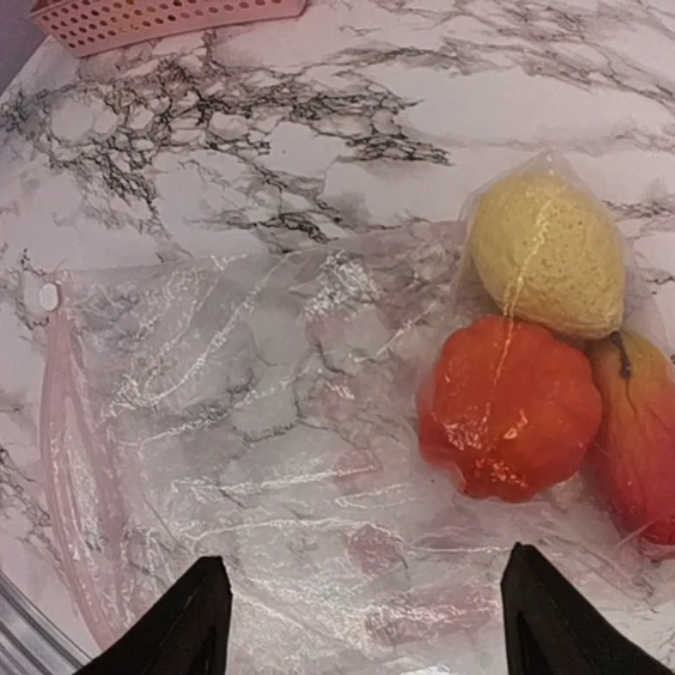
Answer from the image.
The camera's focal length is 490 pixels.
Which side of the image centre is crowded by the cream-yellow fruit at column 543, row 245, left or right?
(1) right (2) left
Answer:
1
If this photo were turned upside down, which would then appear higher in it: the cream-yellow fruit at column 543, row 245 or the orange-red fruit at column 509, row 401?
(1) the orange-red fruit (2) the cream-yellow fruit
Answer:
1
